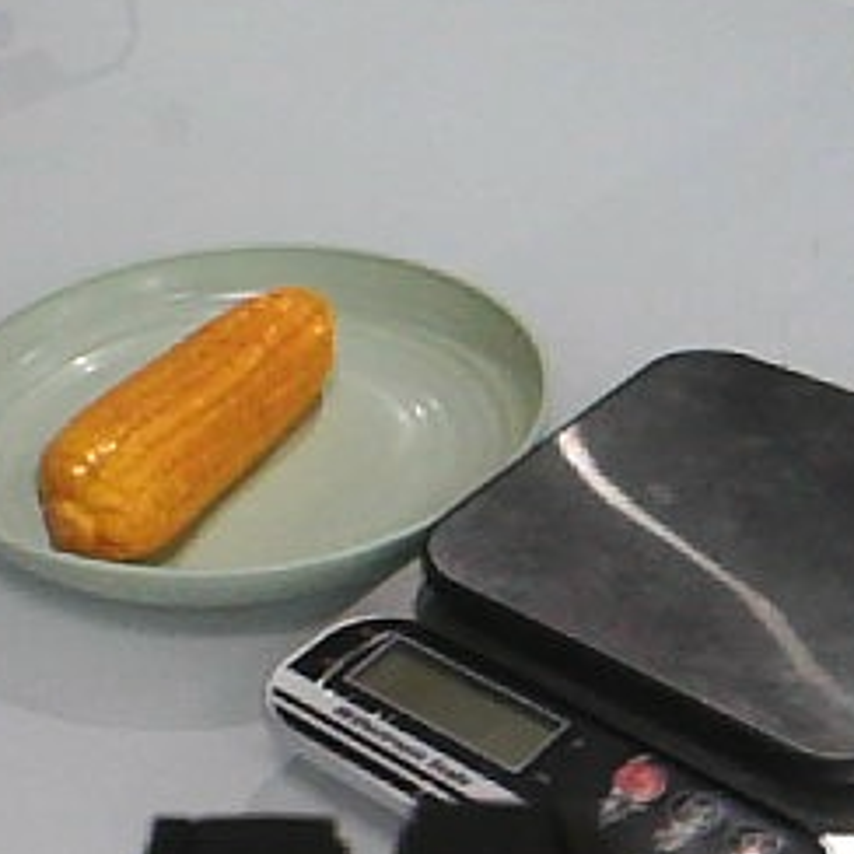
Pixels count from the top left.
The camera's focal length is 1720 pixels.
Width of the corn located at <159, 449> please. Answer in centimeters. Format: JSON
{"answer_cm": 4}

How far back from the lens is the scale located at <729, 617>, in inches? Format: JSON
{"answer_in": 17}

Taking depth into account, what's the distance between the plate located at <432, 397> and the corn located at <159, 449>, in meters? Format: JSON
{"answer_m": 0.12}

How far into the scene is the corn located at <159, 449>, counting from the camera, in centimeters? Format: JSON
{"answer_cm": 49}

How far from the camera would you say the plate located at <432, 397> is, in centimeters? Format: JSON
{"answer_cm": 57}

